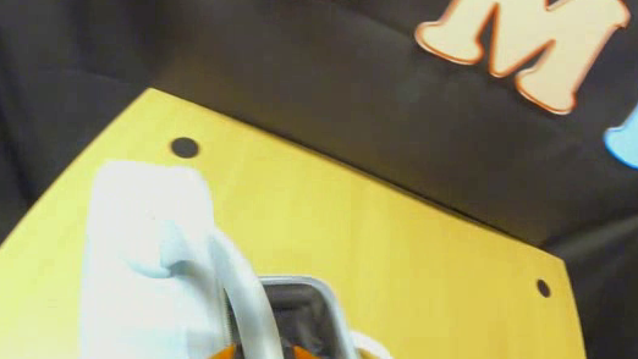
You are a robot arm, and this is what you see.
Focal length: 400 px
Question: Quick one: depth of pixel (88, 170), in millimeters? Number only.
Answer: 524

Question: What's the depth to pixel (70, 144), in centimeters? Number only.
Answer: 80.5

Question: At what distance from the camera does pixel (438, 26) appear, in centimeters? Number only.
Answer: 53.8

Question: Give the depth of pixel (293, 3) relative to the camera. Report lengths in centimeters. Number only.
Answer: 54.8

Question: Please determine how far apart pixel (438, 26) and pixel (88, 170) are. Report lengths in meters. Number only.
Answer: 0.591

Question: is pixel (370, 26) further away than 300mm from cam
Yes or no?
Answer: Yes.

